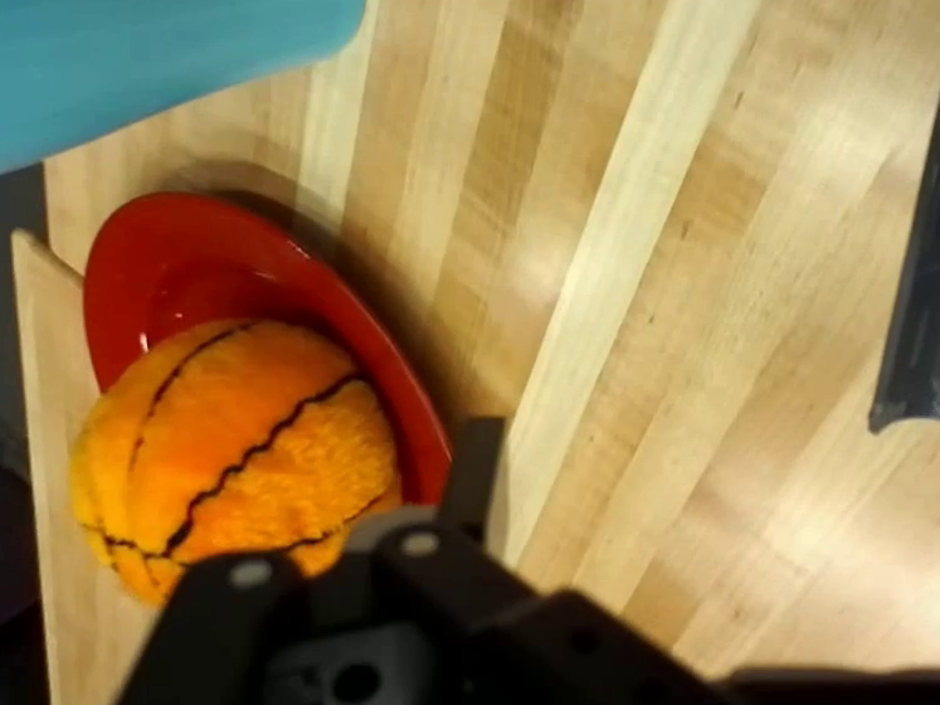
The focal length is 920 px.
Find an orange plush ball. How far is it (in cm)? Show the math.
Position in the image: (237, 446)
Edge pixels: (72, 484), (388, 425)
Size in pixels = sqrt((388 - 72)**2 + (484 - 425)**2) = 321 px
Real size ~ 12.9 cm
Distance from the camera = focal length * real size / size in pixels = 920 * 12.9 / 321 = 37.0 cm
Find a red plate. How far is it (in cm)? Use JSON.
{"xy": [198, 263], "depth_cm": 43.2}
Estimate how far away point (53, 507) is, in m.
0.681
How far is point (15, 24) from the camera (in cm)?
23.2
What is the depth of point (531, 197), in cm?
33.3
